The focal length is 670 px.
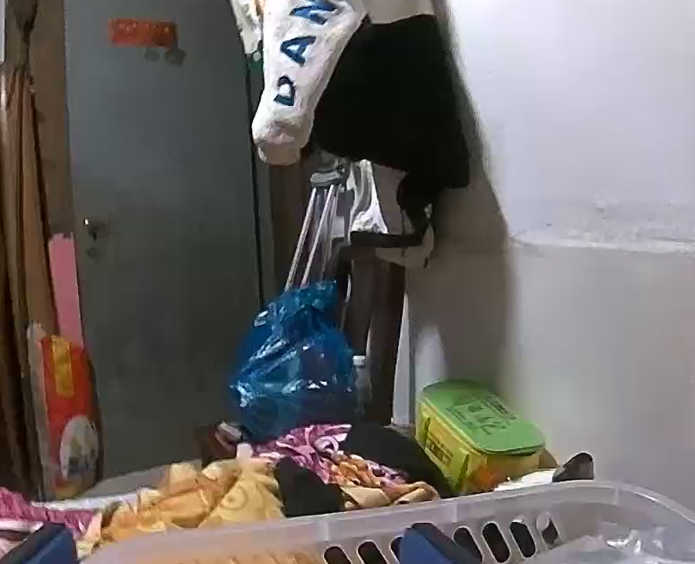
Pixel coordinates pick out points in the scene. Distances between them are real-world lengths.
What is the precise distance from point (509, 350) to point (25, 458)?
177.8cm

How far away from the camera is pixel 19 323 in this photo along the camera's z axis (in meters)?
2.229

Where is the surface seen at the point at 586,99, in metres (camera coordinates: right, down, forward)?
(0.414, -0.318, 1.068)

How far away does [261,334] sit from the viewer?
67.43 inches

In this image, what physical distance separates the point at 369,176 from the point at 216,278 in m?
1.342

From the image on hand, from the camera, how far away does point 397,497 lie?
3.633 feet

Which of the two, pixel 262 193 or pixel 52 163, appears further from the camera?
pixel 262 193

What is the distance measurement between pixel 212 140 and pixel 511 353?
5.581 feet

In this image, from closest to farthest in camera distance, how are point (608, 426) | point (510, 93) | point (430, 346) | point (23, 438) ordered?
point (608, 426), point (510, 93), point (430, 346), point (23, 438)

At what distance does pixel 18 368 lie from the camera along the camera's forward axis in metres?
2.183

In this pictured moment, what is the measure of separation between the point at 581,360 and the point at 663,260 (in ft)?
0.832

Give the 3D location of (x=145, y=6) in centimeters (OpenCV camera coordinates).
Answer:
(-75.2, -112.3, 242.8)

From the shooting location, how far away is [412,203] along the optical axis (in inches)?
54.81

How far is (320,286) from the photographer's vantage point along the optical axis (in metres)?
1.790

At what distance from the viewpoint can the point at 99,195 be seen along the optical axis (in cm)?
239.5

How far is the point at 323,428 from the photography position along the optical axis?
129.9cm

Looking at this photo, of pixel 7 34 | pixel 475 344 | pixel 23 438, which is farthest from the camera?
pixel 7 34

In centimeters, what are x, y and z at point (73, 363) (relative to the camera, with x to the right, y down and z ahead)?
(-99.7, 28.6, 229.4)

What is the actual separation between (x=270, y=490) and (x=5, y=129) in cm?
188.7

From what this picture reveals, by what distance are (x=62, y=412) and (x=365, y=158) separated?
1584 mm

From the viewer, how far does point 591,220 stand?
108.8 centimetres

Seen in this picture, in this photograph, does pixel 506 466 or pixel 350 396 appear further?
pixel 350 396

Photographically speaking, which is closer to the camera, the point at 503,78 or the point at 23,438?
the point at 503,78
